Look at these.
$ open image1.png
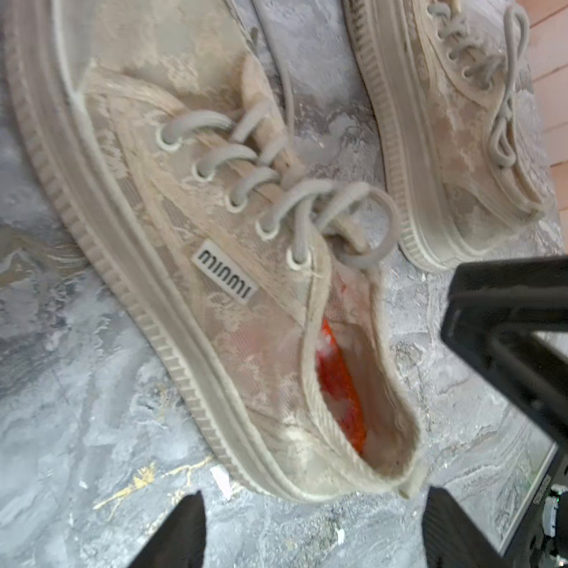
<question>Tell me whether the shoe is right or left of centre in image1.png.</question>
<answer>right</answer>
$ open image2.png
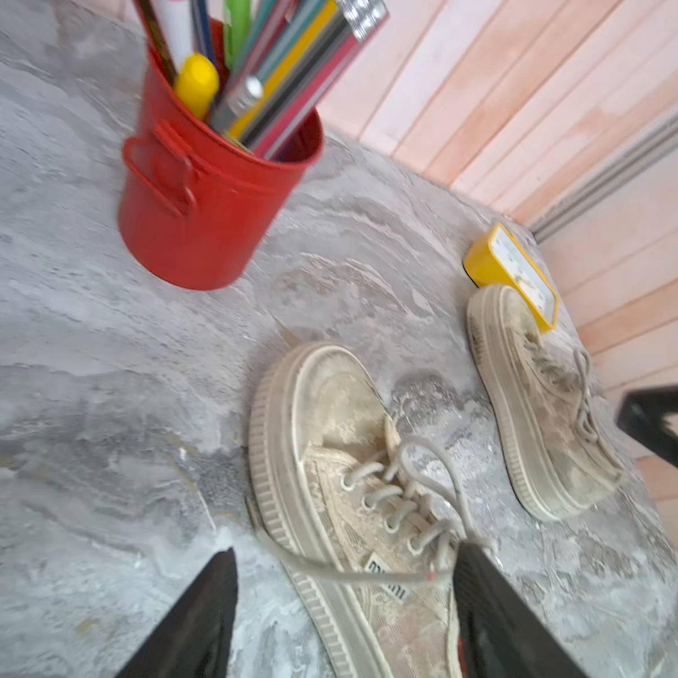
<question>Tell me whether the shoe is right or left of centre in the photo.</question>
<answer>right</answer>
